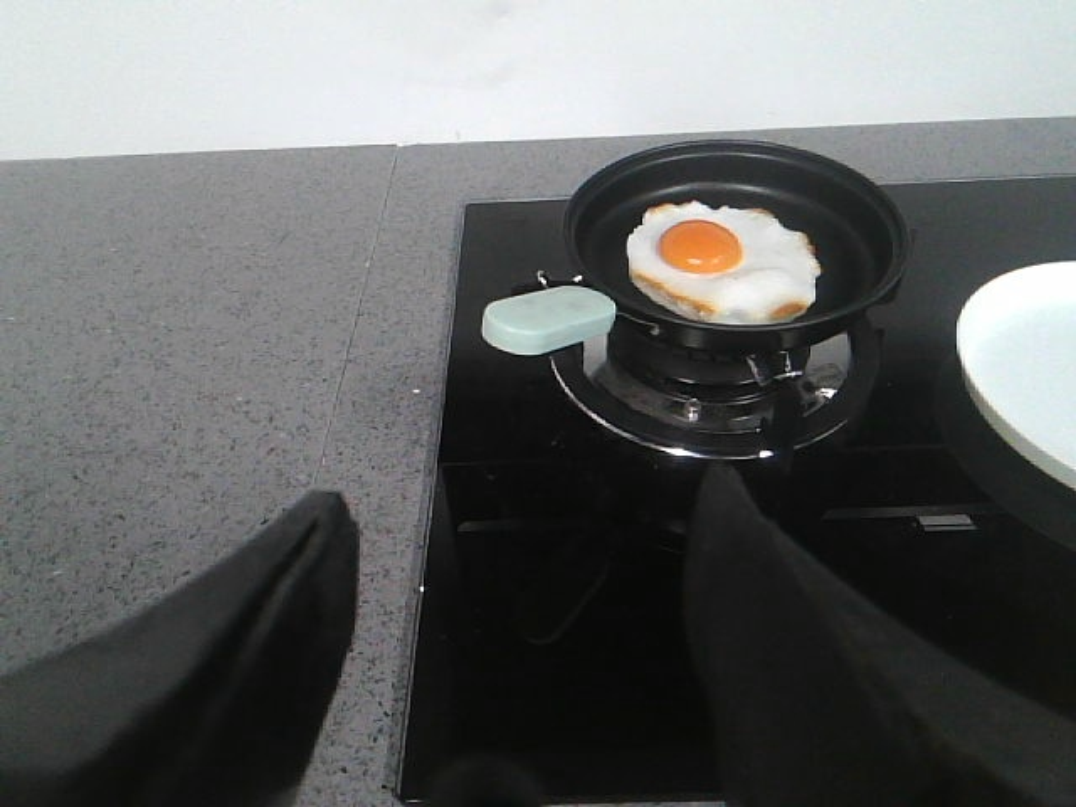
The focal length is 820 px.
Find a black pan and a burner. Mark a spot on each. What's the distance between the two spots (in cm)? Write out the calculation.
Black pan: at (824, 200), depth ≈ 43.6 cm
Burner: at (678, 402), depth ≈ 41.2 cm
Offset in the image plane ≈ 13.2 cm
Depth offset = 43.6 - 41.2 = 2.4 cm
Total distance = sqrt(offset in the image plane^2 + depth offset^2) = sqrt(13.2^2 + 2.4^2) = 13.4 cm
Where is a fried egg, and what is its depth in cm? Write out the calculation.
Pixel: (727, 264)
Edge pixels: (628, 253), (817, 275)
Apparent size = sqrt((817 - 628)^2 + (275 - 253)^2) = 190 px
Actual size ≈ 9.0 cm
Distance = focal length * actual size / apparent size = 820 * 9.0 / 190 = 38.8 cm
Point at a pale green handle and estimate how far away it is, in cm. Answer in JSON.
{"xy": [535, 323], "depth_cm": 31.1}
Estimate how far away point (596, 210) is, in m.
0.433
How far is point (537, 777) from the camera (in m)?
0.297
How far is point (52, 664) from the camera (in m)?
0.071
